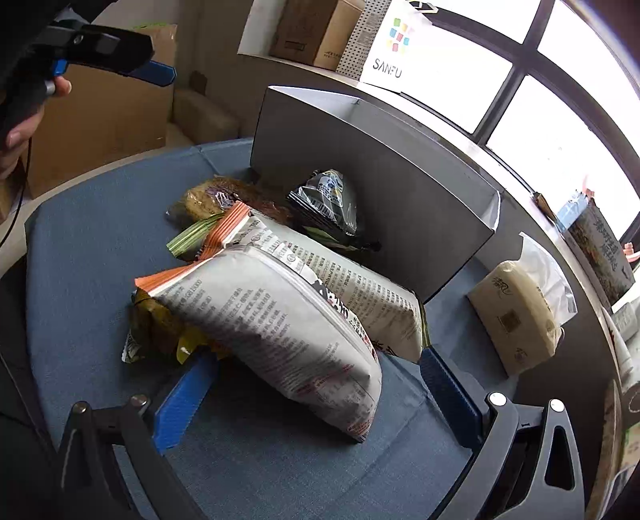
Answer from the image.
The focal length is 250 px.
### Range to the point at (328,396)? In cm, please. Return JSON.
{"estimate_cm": 12.3}

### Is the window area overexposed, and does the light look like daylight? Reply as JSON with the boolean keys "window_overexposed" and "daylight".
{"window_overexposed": true, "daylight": true}

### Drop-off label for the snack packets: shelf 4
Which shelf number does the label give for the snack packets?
The label gives shelf 4.

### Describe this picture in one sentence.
A gripper with dark jaws and blue pads is held over a blue-grey cushioned surface with several snack packets, an open grey box and a pack of tissues, near a large window.

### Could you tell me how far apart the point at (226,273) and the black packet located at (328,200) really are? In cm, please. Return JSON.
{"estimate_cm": 10.7}

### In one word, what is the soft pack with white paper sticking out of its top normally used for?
Wiping

